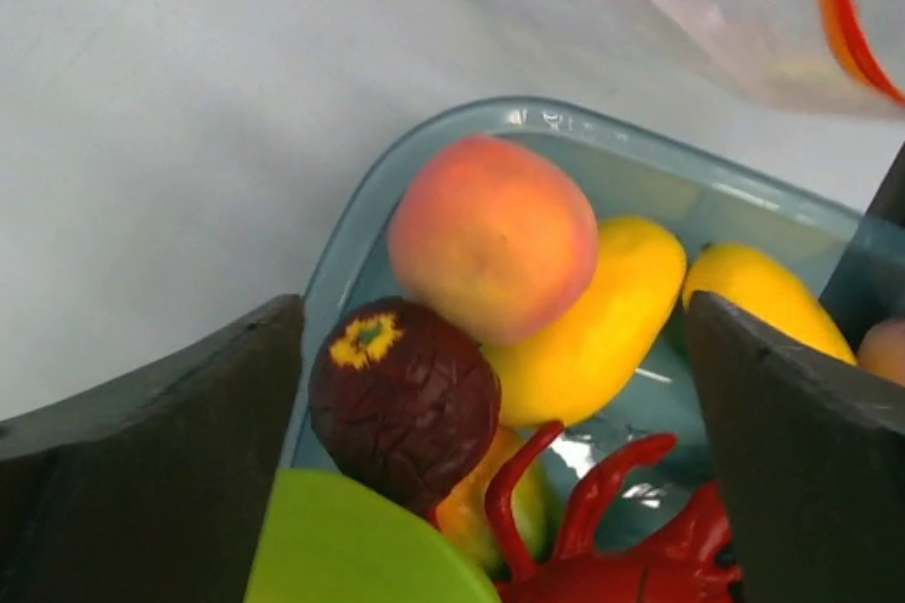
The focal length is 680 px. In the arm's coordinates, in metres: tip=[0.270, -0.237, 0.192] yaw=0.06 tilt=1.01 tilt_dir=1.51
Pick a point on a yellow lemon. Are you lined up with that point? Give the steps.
Yellow lemon: pixel (568, 369)
Where the gripper would land if it went straight down: (448, 302)
Gap right in the image ≈ 0.053 m
Gap up in the image ≈ -0.026 m
Image right, in the arm's axes = (cos(yaw), sin(yaw)) = (cos(0.06), sin(0.06)) = (0.998, 0.060)
Image up, in the arm's axes = (-sin(yaw), cos(yaw)) = (-0.060, 0.998)
Move = gap right · image right + gap up · image up = 0.053 · (0.998, 0.060) + (-0.026) · (-0.060, 0.998) = (0.054, -0.023) m
Target = tip + move = (0.270, -0.237) + (0.054, -0.023) = (0.324, -0.260) m
Length of the move = √(0.054² + (-0.023)²) = 0.059 m
Lined up (within 0.02 m)? 0.059 ≥ 0.02, so no
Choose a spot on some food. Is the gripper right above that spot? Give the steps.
Food: pixel (490, 230)
Where the gripper would land if it went straight down: (448, 302)
Gap right in the image ≈ 0.012 m
Gap up in the image ≈ 0.023 m
Image right, in the arm's axes = (cos(yaw), sin(yaw)) = (cos(0.06), sin(0.06)) = (0.998, 0.060)
Image up, in the arm's axes = (-sin(yaw), cos(yaw)) = (-0.060, 0.998)
Move = gap right · image right + gap up · image up = 0.012 · (0.998, 0.060) + 0.023 · (-0.060, 0.998) = (0.011, 0.024) m
Target = tip + move = (0.270, -0.237) + (0.011, 0.024) = (0.281, -0.213) m
Length of the move = √(0.011² + 0.024²) = 0.026 m
Lined up (within 0.02 m)? 0.026 ≥ 0.02, so no
